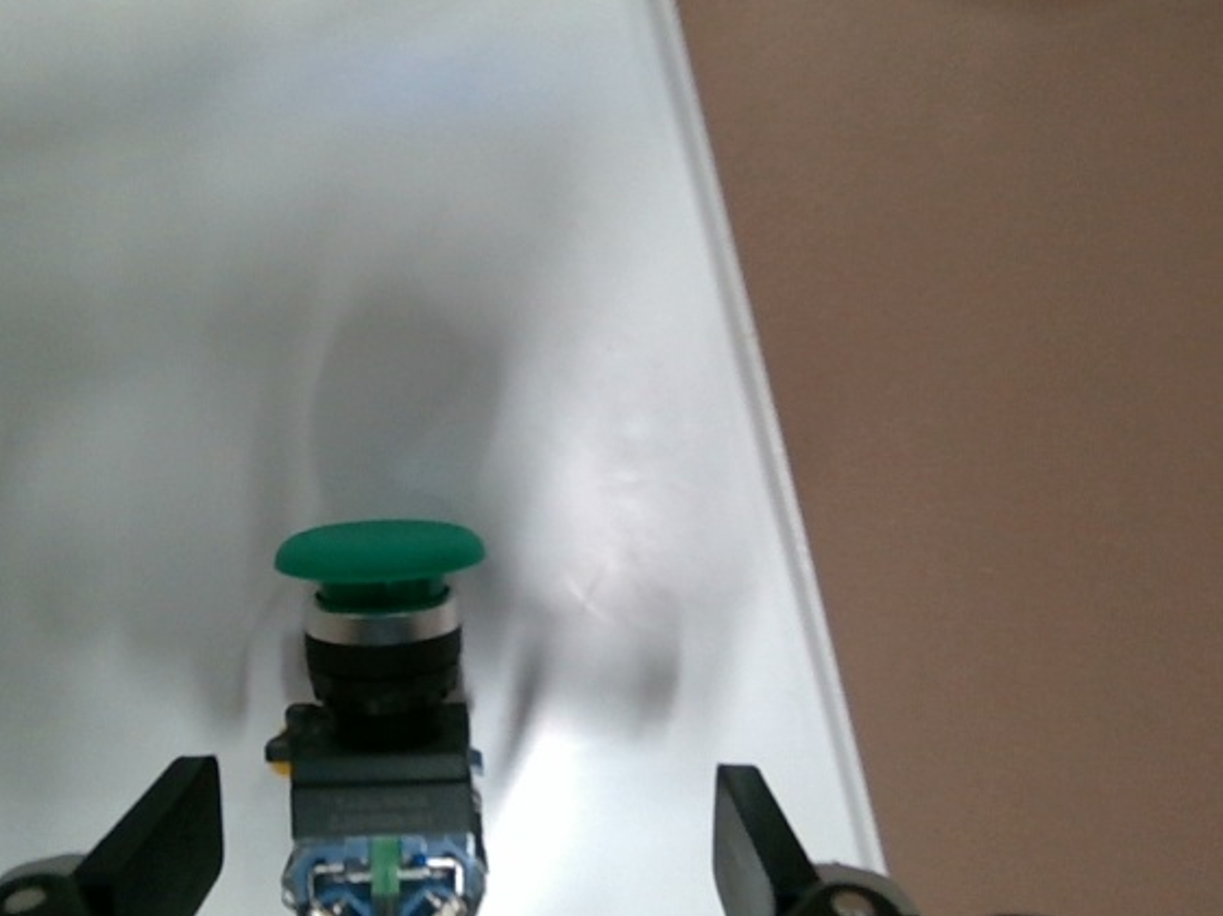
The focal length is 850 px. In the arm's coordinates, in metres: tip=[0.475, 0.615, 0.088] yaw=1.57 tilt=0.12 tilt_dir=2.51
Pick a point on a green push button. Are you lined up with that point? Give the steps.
Green push button: at (378, 736)
Where the gripper would land: (475, 783)
Error right in the image ≈ -0.017 m
Error up in the image ≈ 0.013 m
Image right, in the arm's axes = (cos(yaw), sin(yaw)) = (cos(1.57), sin(1.57)) = (0.001, 1.000)
Image up, in the arm's axes = (-sin(yaw), cos(yaw)) = (-1.000, 0.001)
Move = error right * image right + error up * image up = -0.017 * (0.001, 1.000) + 0.013 * (-1.000, 0.001) = (-0.013, -0.017) m
Goal = tip + move = (0.475, 0.615) + (-0.013, -0.017) = (0.462, 0.598) m
Distance to move = sqrt((-0.013)^2 + (-0.017)^2) = 0.021 m
Lined up (within 0.02 m)? 0.021 >= 0.02, so no
